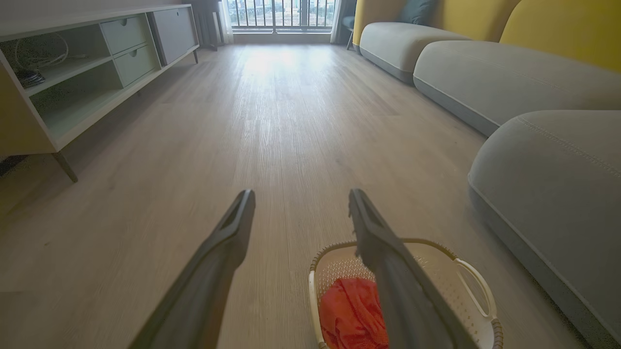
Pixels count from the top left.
- depth of point (80, 336): 47 centimetres
- spatial distance point (528, 32) to point (406, 220): 162 centimetres
- distant one of point (406, 220), point (281, 275): point (406, 220)
- range point (525, 32) to point (281, 275): 201 centimetres
- z offset point (196, 67) from point (528, 32): 88 centimetres
- depth offset point (253, 28) relative to point (525, 32): 197 centimetres
